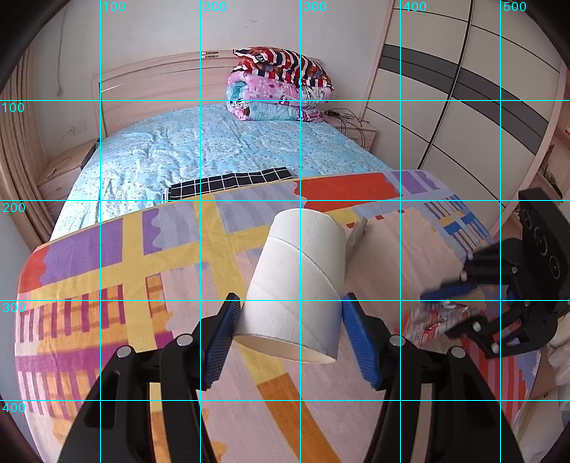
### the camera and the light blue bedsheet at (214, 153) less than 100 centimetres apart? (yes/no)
Yes.

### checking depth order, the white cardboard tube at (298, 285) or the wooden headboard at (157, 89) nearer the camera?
The white cardboard tube.

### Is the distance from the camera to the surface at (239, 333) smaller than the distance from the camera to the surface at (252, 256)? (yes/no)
Yes.

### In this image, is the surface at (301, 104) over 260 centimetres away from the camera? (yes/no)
No.

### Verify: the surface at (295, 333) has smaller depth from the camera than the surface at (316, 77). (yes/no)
Yes.

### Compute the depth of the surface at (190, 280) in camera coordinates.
Approximately 17.2 centimetres.

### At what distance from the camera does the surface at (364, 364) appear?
Approximately 7.4 centimetres.

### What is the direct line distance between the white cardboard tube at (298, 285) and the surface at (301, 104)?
Approximately 144.1 centimetres.

